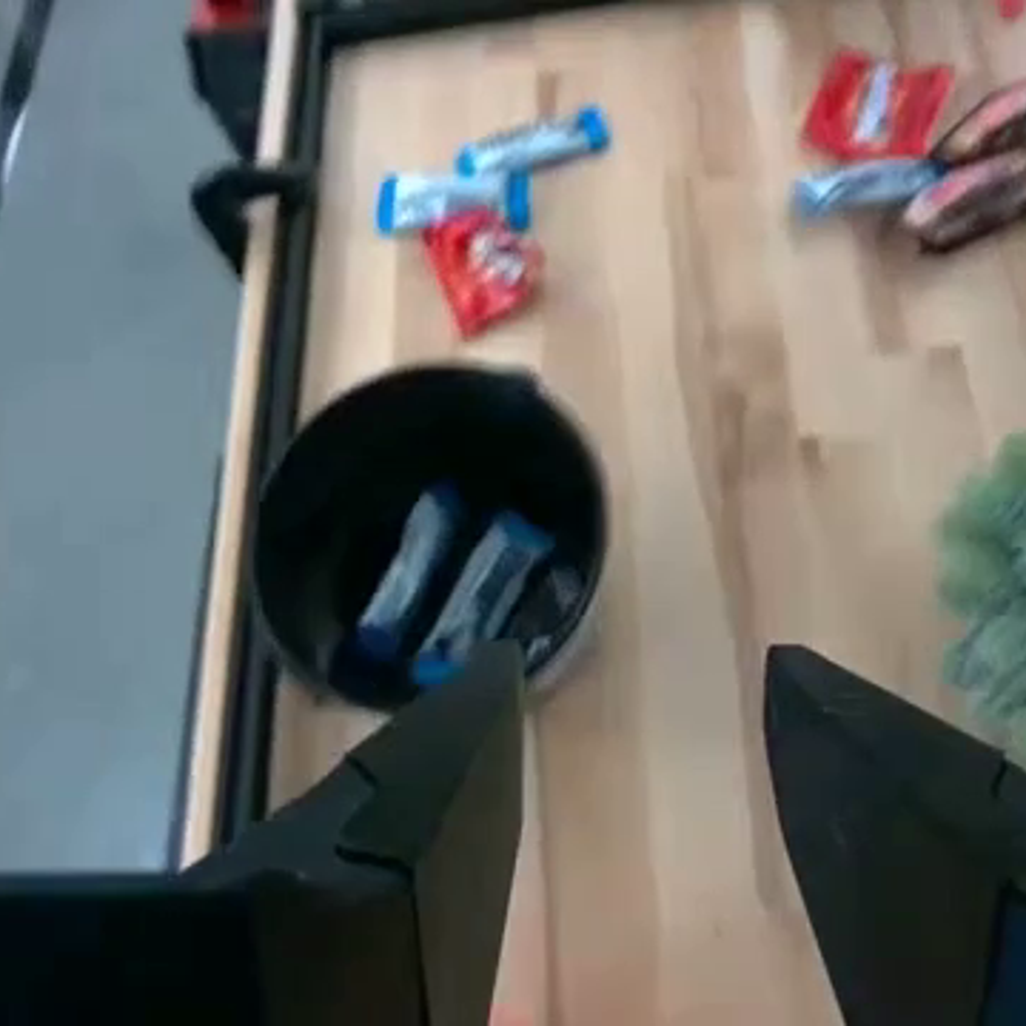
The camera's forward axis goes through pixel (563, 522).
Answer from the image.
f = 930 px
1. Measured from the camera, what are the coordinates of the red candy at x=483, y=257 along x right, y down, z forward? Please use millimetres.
(-46, -151, 526)
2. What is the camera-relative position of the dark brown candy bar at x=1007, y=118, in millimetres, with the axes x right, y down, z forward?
(243, -221, 502)
